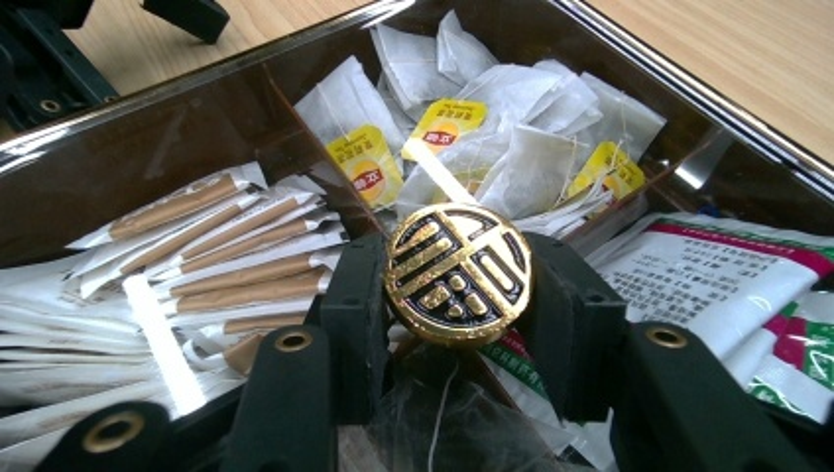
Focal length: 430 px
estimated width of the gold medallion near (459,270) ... 1.2 in
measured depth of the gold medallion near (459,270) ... 3.4 in
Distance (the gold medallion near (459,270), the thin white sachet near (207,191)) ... 4.4 in
